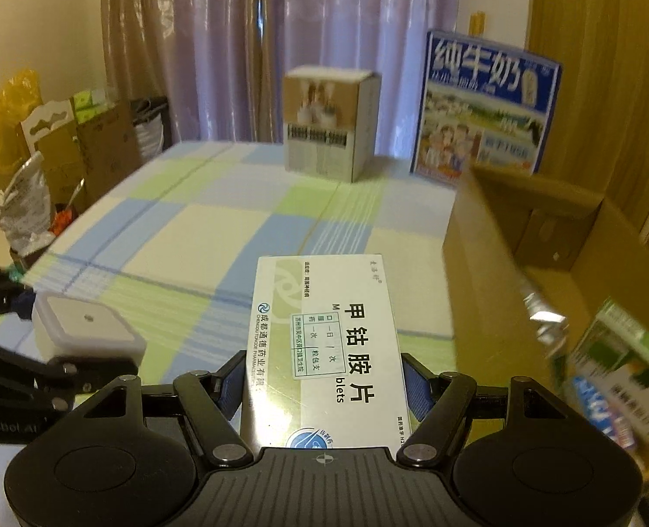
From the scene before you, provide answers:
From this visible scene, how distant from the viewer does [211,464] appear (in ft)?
0.172

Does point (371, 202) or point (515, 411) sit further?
point (371, 202)

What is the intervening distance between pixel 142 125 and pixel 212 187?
107.3cm

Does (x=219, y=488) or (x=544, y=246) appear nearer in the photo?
(x=219, y=488)

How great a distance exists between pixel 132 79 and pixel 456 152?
71.60 inches

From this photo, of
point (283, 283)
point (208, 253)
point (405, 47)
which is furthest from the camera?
point (405, 47)

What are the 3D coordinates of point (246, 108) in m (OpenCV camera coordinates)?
(-0.373, -0.750, 1.415)

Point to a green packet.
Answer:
(625, 371)

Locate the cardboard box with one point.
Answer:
(499,250)

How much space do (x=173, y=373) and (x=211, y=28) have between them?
1.548 m

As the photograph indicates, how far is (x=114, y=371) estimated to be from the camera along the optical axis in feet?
0.443

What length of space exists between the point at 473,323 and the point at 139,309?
1.101 ft

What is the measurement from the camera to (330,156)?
1.740 feet

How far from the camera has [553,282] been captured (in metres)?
0.365

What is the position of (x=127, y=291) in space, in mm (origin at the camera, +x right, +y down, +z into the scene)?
(-236, 31, 338)

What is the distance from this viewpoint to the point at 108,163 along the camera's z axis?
1.055 m

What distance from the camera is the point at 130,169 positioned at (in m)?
1.220

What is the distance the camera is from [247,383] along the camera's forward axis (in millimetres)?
120

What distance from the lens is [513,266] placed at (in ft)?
0.592
